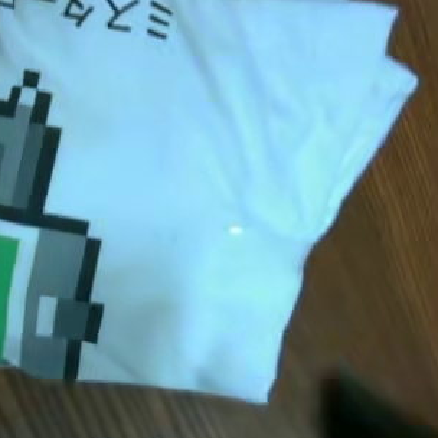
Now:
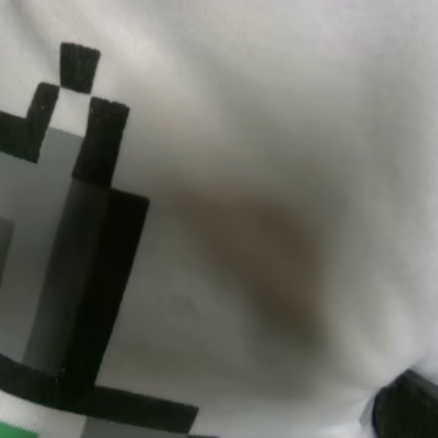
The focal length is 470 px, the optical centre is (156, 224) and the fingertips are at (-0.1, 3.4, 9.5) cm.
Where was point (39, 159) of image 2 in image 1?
[15, 116]
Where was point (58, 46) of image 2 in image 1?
[22, 71]
